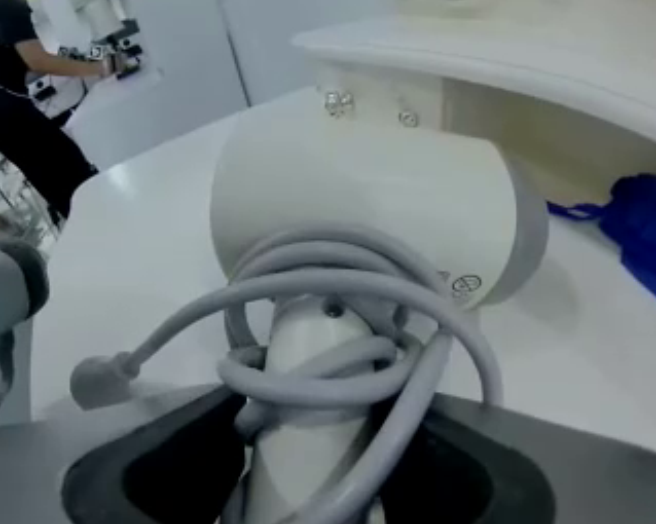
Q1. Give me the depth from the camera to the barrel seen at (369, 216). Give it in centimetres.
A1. 9 cm, roughly.

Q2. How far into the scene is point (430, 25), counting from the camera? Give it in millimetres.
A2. The depth is 224 mm.

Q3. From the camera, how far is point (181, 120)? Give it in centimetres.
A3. Approximately 95 cm.

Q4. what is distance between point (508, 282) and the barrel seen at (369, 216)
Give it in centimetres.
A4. ~6 cm

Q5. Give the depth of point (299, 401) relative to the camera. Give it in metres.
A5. Point (299, 401) sits about 0.07 m away.

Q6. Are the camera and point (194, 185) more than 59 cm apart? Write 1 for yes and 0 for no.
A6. 0

